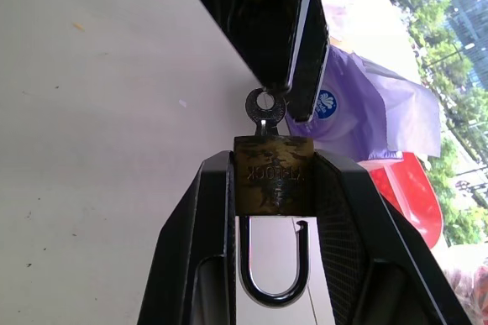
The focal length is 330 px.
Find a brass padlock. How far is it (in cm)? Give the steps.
Position in the image: (273, 186)
Edge pixels: (274, 136), (274, 215)
Span in pixels = 215 - 136 = 79 px
Real span: about 2.3 cm
Depth = focal length * real span / span in pixels = 330 * 2.3 / 79 = 9.6 cm
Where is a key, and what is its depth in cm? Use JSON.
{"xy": [263, 112], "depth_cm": 11.0}
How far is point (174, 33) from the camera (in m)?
0.272
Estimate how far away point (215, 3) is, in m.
0.084
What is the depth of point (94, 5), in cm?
22.7
